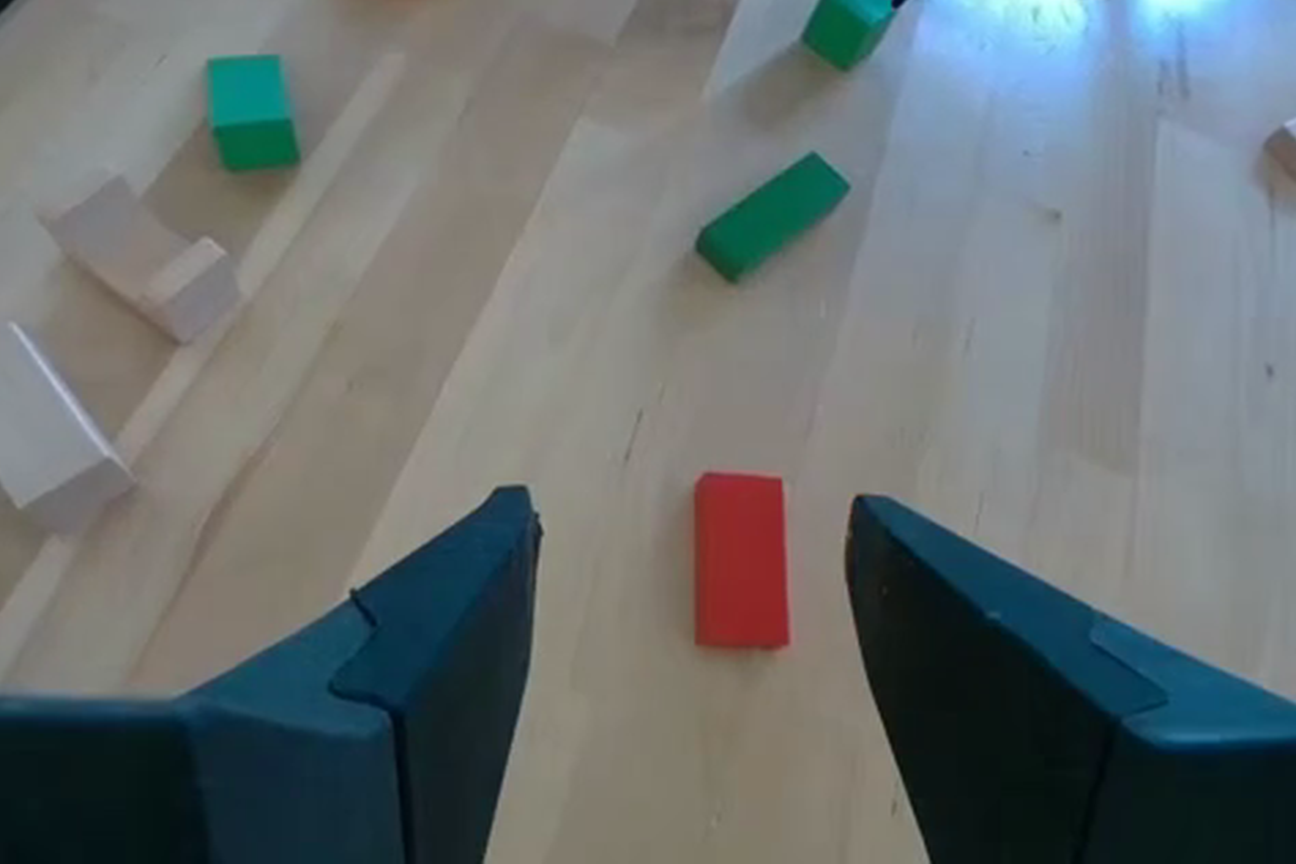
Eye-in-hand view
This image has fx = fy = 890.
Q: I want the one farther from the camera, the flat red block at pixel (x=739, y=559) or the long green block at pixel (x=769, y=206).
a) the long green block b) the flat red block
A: a) the long green block
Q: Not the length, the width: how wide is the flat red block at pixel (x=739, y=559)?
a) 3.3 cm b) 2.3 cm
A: a) 3.3 cm
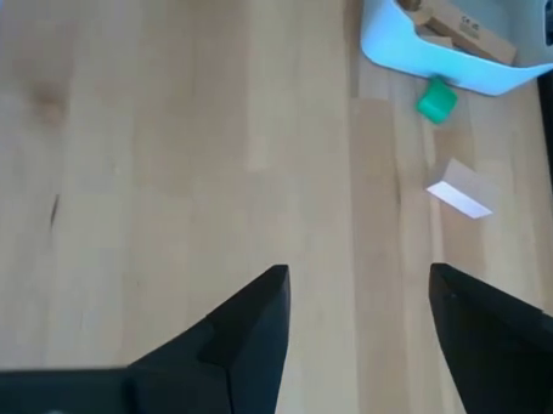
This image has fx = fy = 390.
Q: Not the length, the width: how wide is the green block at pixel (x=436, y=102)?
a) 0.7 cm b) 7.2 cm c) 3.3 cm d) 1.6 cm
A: c) 3.3 cm
